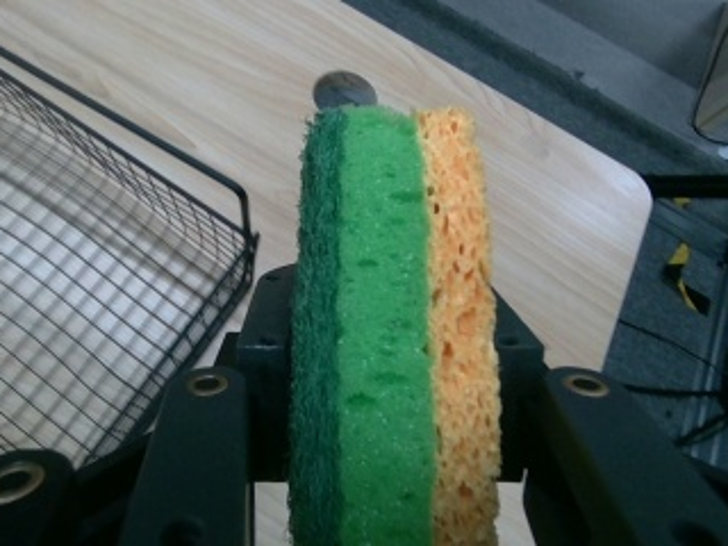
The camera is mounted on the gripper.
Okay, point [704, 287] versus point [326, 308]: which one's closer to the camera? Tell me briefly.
I'd say point [326, 308].
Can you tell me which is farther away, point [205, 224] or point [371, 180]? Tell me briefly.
The farther one is point [205, 224].
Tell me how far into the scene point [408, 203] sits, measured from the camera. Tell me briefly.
Estimated at 6.9 cm.
